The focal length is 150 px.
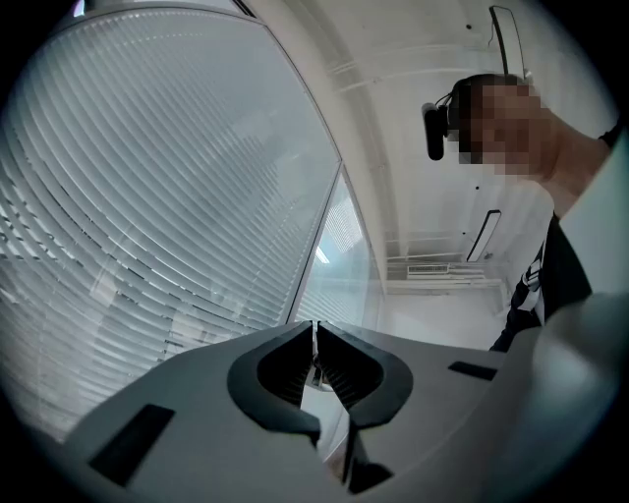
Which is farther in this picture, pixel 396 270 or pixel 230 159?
pixel 396 270

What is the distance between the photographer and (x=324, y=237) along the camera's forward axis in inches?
25.90

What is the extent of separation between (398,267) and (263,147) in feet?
11.391

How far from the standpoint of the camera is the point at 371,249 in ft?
5.124

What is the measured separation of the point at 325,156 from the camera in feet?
2.335

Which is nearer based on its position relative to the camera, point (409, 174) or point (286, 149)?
point (286, 149)

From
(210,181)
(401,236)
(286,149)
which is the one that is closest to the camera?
(210,181)

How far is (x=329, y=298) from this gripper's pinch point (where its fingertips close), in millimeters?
591

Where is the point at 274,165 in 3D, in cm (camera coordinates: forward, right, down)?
(40.9, -11.8, -26.2)

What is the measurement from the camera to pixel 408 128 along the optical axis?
114.7 centimetres

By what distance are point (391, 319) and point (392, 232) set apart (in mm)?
1898

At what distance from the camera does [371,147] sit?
1.470m

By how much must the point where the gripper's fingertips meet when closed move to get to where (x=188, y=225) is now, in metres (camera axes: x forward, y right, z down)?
(0.111, -0.236, -0.100)

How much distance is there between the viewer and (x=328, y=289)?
0.667 metres

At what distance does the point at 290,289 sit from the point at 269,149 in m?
0.436

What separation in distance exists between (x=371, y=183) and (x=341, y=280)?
5.087 ft

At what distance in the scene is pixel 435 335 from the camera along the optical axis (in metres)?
2.282

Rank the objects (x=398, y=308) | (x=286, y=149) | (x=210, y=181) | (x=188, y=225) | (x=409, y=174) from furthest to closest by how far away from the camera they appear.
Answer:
1. (x=398, y=308)
2. (x=409, y=174)
3. (x=286, y=149)
4. (x=210, y=181)
5. (x=188, y=225)

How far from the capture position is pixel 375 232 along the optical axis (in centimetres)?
177.5

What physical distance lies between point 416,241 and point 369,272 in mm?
1689

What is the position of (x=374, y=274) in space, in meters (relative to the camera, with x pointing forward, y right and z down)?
(1.743, 0.759, 0.293)

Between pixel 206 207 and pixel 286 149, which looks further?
pixel 286 149

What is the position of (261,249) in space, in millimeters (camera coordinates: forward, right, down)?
(370, -133, -5)

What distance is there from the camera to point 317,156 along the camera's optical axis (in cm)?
63.9

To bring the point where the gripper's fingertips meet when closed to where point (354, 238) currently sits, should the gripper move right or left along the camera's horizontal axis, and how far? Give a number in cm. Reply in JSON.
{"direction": "right", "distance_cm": 28.6}

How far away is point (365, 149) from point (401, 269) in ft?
8.522

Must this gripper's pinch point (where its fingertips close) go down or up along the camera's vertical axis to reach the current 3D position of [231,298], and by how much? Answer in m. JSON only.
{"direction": "down", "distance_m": 0.049}
